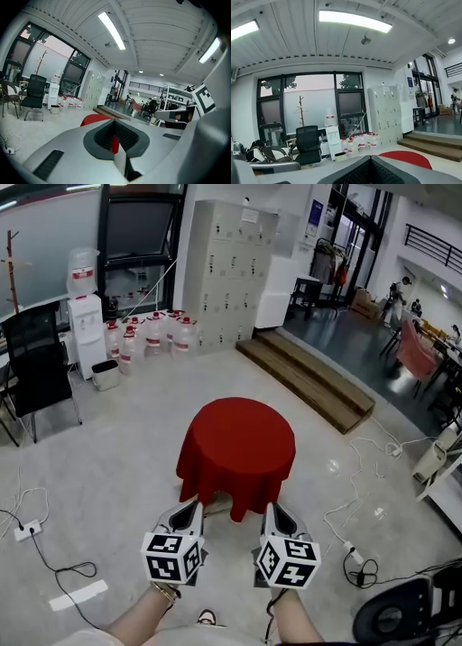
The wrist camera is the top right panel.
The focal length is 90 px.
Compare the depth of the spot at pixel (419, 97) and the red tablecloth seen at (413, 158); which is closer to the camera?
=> The red tablecloth seen at (413, 158)
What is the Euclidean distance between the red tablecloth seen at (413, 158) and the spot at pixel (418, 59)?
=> Approx. 598 centimeters
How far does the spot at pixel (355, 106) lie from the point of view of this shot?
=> Approx. 297 centimeters
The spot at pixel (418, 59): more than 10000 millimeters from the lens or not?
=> No
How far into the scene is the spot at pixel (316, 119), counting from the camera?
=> Approx. 267 centimeters
